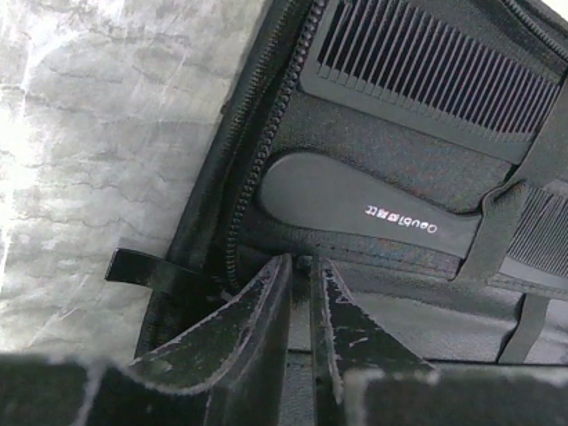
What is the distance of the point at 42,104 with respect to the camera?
11.2 cm

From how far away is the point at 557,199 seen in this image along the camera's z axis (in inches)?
7.46

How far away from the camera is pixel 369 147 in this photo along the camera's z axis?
0.485ft

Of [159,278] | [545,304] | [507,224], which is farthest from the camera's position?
[545,304]

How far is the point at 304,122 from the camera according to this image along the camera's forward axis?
137 millimetres

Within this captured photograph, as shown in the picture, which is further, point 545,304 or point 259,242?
point 545,304

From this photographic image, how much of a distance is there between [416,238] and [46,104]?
109 millimetres

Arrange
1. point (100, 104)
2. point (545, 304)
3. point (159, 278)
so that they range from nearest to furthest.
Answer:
point (100, 104), point (159, 278), point (545, 304)

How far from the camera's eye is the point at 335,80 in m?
0.134

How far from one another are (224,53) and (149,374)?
75 millimetres

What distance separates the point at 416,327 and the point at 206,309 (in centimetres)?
7.8

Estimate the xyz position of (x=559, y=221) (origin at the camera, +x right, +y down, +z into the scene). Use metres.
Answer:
(0.103, 0.003, 0.195)

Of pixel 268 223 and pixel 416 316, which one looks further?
pixel 416 316

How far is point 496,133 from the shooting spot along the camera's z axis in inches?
6.38

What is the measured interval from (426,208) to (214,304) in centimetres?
6.9

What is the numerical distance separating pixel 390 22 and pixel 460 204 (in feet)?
0.217

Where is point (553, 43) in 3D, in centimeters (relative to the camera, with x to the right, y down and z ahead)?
(8.0, -5.0, 15.3)

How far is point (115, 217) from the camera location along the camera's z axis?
13.0cm

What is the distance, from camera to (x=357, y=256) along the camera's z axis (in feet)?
0.527

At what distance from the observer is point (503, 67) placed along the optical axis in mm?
152

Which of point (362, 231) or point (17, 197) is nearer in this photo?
point (17, 197)

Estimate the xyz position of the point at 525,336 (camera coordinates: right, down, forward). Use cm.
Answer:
(10.0, 5.1, 21.7)

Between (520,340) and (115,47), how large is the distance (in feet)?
0.620
